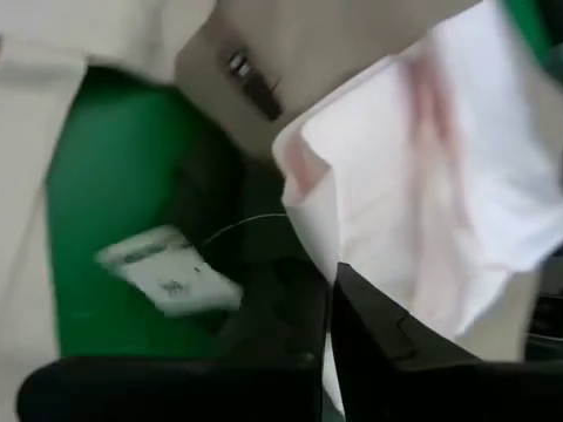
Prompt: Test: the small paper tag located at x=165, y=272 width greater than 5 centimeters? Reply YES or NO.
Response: NO

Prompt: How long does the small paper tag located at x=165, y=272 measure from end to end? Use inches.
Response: Probably 2.0 inches.

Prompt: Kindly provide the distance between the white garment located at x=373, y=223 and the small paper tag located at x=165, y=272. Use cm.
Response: Roughly 8.6 centimeters.

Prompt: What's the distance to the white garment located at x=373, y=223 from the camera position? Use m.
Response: 0.148 meters.

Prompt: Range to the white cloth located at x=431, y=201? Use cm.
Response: Approximately 16.6 centimeters.

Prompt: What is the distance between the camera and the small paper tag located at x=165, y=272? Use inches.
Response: The depth is 6.2 inches.

